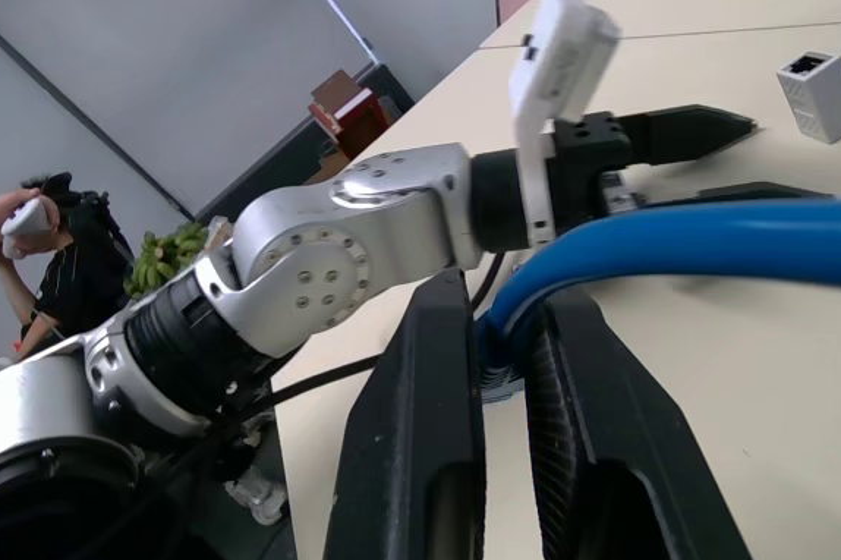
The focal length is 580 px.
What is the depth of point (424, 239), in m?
0.253
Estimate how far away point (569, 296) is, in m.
0.082
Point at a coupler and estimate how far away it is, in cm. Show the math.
Pixel: (821, 93)
Endpoints: (803, 53), (840, 139)
Span in the image = sqrt((840 - 803)^2 + (139 - 53)^2) = 94 px
Actual span ≈ 4.0 cm
Depth = focal length * actual span / span in the image = 580 * 4.0 / 94 = 24.7 cm
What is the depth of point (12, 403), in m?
0.238
